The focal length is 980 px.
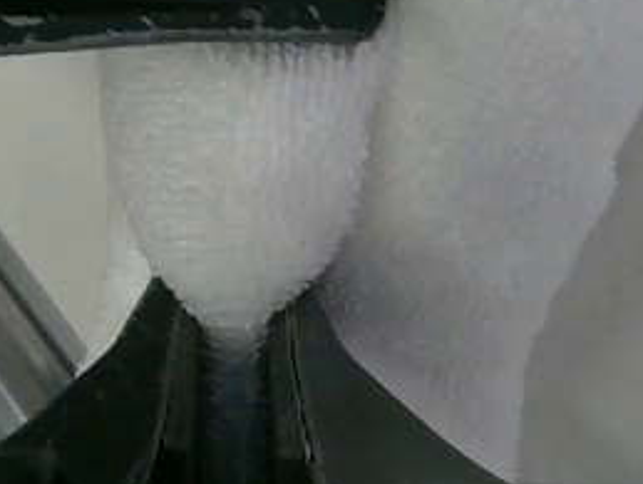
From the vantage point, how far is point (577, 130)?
0.129 m

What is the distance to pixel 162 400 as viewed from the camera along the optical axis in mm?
92

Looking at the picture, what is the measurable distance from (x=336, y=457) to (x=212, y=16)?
1.98 inches

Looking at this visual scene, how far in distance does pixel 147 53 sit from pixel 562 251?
0.218 ft

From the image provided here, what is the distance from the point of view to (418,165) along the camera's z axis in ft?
0.414

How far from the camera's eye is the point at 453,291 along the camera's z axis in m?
0.138

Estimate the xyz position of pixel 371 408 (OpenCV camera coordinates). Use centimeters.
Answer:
(0.4, 1.5, 9.3)

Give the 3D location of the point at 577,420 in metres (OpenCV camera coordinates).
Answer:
(0.044, 0.031, 0.175)

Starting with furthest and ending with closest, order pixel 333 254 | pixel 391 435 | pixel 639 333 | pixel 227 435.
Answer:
1. pixel 639 333
2. pixel 333 254
3. pixel 227 435
4. pixel 391 435

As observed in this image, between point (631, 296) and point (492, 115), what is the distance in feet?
0.191

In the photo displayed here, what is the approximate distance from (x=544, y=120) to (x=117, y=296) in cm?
6.3

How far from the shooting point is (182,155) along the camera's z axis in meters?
0.118

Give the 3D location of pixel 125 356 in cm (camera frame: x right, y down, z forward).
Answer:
(-2.1, 1.2, 10.6)

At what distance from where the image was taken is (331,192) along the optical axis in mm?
121

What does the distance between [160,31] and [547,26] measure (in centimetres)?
4.8

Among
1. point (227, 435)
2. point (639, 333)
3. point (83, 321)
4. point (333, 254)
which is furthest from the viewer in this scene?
point (83, 321)

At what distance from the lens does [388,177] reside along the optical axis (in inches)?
5.00

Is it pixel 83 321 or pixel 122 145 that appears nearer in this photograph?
pixel 122 145

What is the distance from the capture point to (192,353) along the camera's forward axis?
0.358 ft

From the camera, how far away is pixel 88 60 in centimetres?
22.2

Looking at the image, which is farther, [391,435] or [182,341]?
[182,341]

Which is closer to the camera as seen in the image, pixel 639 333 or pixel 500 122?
pixel 500 122
